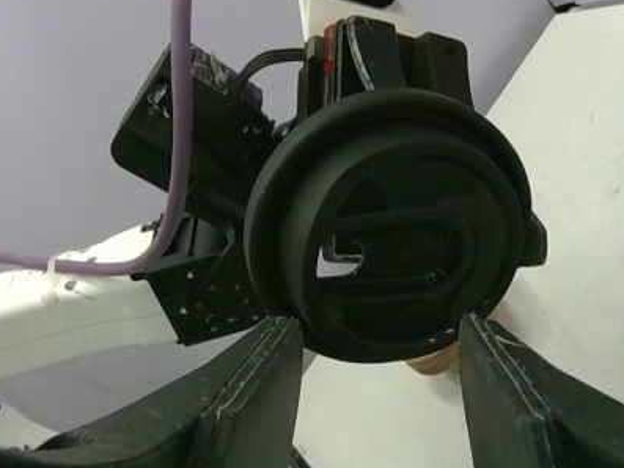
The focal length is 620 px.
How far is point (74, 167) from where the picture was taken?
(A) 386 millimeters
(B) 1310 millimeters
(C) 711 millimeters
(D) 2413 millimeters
(C)
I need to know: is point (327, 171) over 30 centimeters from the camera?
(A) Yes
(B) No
(B)
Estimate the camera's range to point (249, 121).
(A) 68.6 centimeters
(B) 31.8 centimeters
(B)
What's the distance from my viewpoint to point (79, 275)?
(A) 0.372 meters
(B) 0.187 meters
(A)
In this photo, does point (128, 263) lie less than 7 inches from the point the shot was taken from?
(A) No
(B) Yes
(A)
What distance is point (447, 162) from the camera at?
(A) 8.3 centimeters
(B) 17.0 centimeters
(B)
